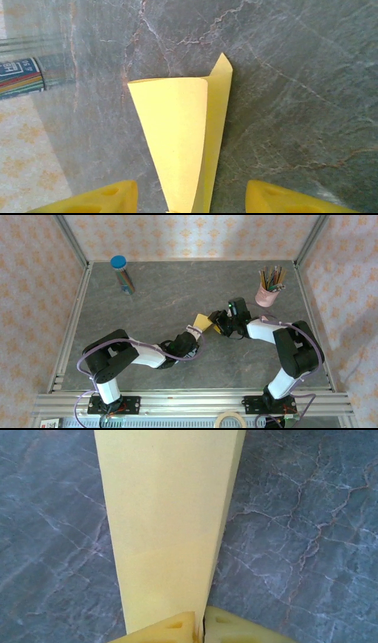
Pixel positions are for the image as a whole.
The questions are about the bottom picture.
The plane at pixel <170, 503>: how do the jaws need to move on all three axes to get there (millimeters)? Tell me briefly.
Shift 15 mm to the left, 32 mm up and 40 mm forward.
